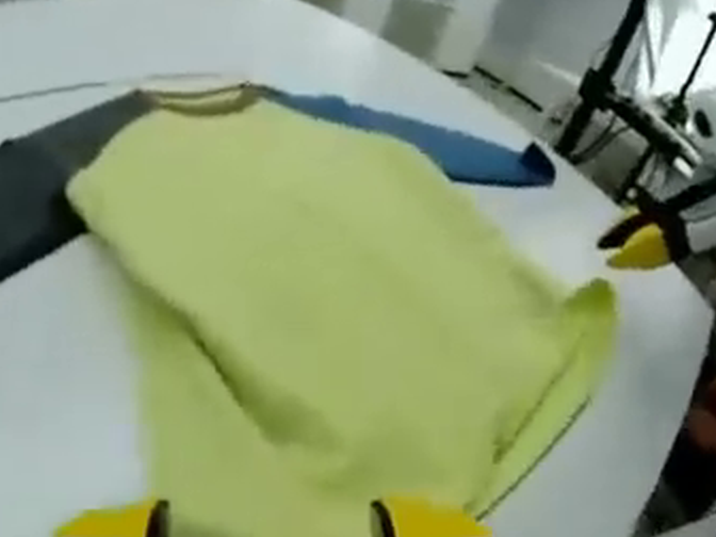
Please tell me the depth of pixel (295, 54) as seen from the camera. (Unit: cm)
Roughly 61.2 centimeters from the viewpoint.
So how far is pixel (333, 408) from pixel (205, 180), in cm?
It comes to 18.4 centimeters.
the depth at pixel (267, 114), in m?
It's about 0.409 meters away.
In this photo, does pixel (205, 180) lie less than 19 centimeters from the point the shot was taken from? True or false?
false
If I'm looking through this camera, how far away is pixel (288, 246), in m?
Approximately 0.275 meters.
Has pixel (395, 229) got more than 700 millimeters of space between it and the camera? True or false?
false
